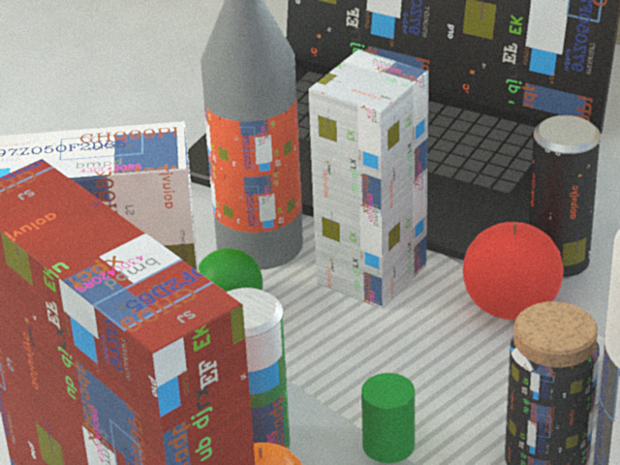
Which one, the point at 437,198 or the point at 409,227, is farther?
the point at 437,198

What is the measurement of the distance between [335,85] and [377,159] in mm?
66

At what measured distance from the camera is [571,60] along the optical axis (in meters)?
1.499

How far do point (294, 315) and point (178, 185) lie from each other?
21.7 cm

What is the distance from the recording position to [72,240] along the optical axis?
94.9 centimetres

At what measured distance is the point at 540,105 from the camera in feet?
5.024

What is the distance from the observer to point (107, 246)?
0.943m

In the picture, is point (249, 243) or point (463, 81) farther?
point (463, 81)

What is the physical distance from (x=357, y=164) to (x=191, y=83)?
16.50 inches

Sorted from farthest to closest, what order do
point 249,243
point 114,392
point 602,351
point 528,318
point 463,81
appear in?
point 463,81 → point 249,243 → point 602,351 → point 528,318 → point 114,392

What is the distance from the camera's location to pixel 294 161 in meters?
1.339

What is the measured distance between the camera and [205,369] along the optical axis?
0.899 metres

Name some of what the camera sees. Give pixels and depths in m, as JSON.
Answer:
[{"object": "cylinder", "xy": [387, 418], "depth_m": 1.158}, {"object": "box", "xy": [370, 176], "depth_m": 1.258}]

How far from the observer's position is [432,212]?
1.419m

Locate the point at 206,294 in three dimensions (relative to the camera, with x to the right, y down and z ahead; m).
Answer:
(-0.058, 0.034, 0.903)

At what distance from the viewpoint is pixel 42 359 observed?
99.5 centimetres

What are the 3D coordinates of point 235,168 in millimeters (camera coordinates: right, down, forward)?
(-61, -53, 1320)

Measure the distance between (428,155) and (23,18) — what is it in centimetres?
52.5
